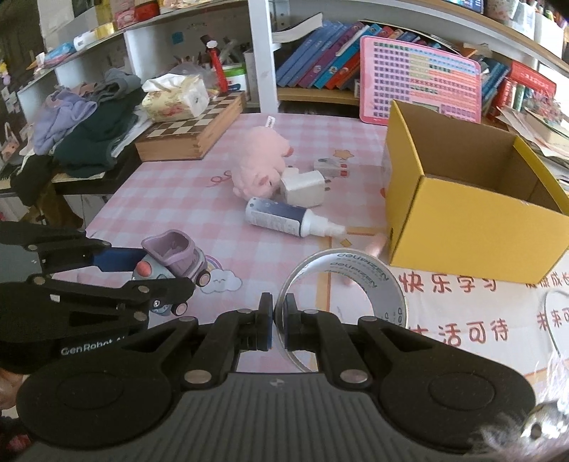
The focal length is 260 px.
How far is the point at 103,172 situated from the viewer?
451mm

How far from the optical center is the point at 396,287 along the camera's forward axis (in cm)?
14.1

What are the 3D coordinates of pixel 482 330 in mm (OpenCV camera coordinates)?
(219, 99, 203)

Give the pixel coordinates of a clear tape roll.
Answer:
(356, 284)

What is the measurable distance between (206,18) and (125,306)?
94.8 centimetres

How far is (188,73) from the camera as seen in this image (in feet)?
1.878

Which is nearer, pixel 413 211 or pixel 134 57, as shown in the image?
pixel 413 211

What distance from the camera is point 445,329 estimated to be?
0.213m

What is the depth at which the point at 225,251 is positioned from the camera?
30.4cm

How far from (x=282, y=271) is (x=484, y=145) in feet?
1.242

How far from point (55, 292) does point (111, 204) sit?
355 mm

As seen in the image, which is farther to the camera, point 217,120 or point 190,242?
point 217,120

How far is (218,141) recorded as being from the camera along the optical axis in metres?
0.506

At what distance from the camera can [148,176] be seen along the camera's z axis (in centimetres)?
43.9

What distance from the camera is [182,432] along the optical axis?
3.7cm

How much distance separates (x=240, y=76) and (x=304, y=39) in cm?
19.3

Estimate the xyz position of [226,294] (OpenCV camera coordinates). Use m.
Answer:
(-0.049, 0.059, 0.266)

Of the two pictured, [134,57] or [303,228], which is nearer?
[303,228]
